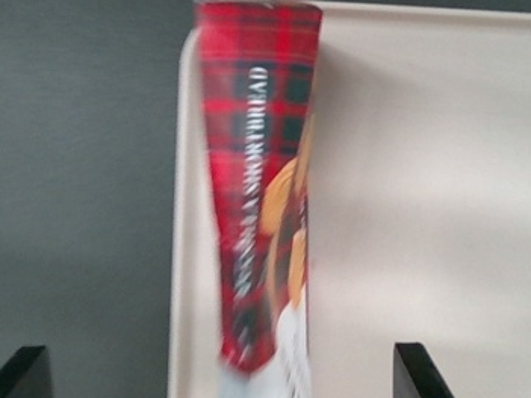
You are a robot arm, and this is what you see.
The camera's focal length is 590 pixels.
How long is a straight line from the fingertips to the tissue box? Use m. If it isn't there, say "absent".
absent
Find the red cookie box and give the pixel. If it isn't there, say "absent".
(262, 247)
